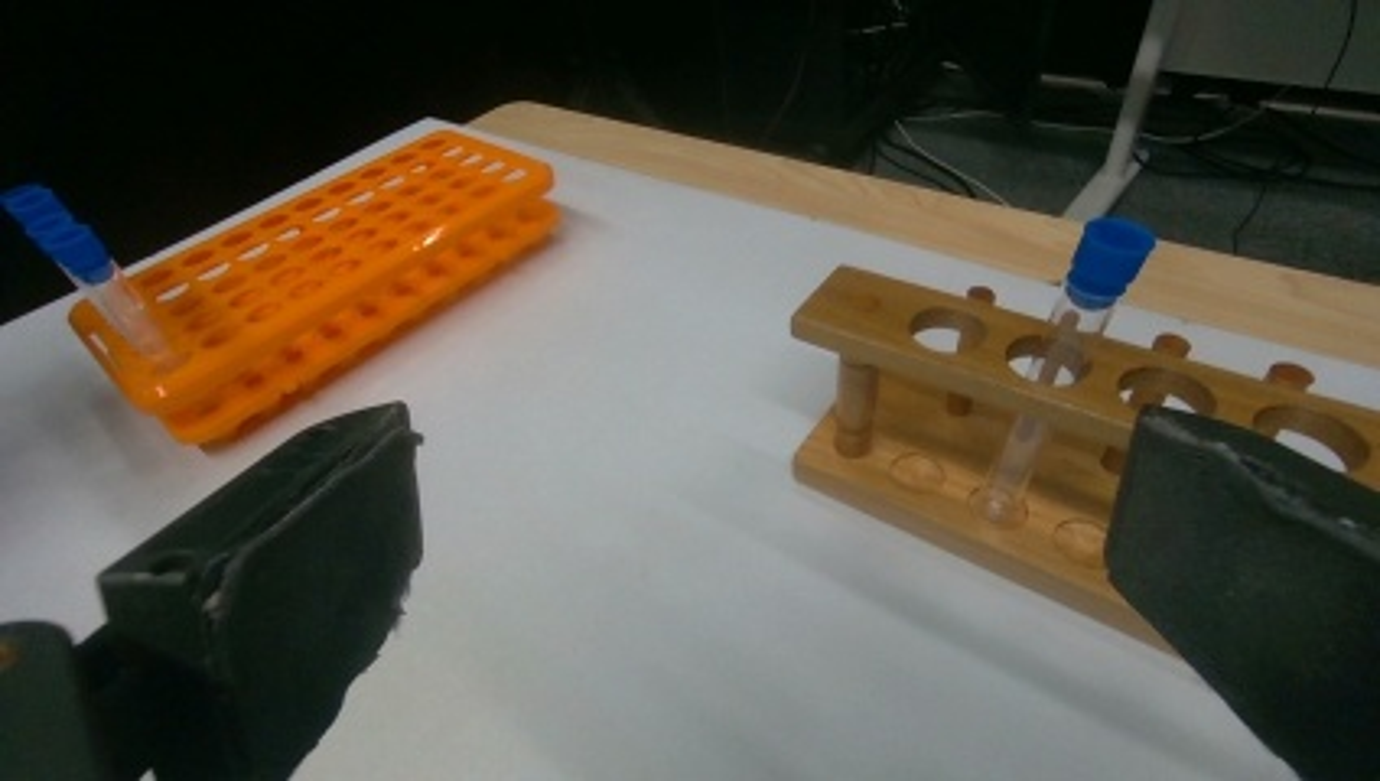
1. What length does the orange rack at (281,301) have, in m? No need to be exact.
0.24 meters.
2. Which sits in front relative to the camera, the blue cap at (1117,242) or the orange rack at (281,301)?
The blue cap.
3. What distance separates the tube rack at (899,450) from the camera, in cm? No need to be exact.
27 centimeters.
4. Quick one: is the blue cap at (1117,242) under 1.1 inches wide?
Yep.
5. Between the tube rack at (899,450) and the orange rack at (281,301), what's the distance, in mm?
303 millimeters.
